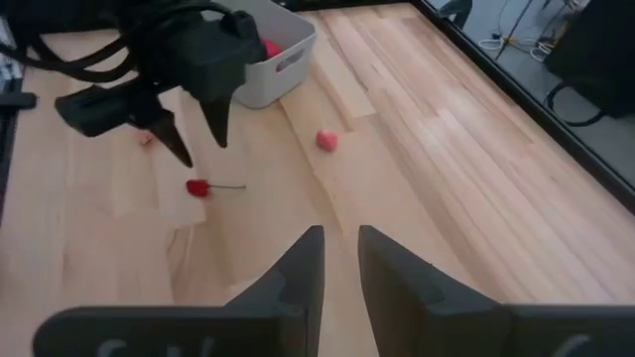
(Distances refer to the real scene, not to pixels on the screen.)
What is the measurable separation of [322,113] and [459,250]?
26.0cm

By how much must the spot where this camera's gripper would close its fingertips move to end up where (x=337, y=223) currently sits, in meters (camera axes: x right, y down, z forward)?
(0.016, 0.031, 0.262)

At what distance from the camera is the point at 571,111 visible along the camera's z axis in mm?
1909

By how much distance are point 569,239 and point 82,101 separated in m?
0.53

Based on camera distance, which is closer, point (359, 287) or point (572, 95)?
point (359, 287)

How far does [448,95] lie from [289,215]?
1.162 feet

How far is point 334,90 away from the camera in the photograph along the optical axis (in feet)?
1.67

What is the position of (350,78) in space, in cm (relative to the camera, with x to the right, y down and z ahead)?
(6.0, -16.8, 53.2)

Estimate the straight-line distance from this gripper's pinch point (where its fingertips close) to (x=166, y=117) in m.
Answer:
0.22

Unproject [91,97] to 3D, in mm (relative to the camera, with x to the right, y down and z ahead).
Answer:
(-161, -60, 230)

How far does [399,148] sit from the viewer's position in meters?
0.45

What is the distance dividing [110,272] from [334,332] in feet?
0.74

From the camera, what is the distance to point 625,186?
433mm

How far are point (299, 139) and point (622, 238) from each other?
433 millimetres

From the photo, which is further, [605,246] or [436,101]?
[436,101]

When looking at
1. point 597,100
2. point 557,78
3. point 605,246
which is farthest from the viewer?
point 557,78

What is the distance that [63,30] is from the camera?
518 mm

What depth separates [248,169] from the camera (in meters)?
0.40

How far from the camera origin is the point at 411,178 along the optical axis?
0.42m

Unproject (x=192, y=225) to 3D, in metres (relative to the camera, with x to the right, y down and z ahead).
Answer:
(-0.132, 0.049, 0.348)

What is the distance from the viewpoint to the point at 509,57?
221.9 cm

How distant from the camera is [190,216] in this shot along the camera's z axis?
0.35m

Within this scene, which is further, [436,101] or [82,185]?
[436,101]

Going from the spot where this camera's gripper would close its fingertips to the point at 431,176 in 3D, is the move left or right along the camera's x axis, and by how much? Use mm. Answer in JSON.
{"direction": "right", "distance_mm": 145}

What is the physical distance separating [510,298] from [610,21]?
2.31m

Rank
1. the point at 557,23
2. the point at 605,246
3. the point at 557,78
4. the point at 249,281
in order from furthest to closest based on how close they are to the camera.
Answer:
the point at 557,23 > the point at 557,78 > the point at 605,246 > the point at 249,281

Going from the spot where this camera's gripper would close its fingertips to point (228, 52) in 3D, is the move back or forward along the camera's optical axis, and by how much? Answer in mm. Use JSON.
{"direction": "forward", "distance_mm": 120}
